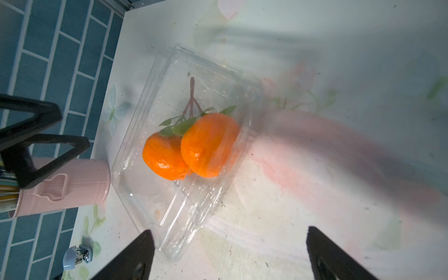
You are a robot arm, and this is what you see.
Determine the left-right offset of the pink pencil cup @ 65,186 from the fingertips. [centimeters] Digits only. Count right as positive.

-28.6

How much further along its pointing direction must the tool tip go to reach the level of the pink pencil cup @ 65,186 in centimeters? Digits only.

15.3

